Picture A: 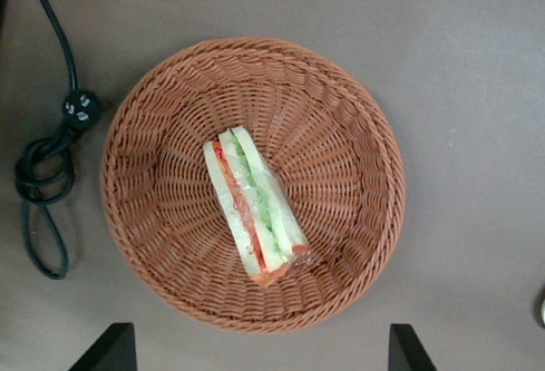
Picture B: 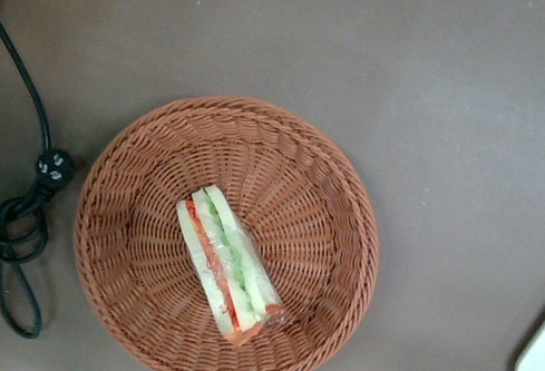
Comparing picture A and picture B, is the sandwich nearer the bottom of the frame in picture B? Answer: yes
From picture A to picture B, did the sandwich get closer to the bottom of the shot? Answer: yes
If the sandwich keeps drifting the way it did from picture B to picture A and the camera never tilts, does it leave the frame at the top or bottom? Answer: top
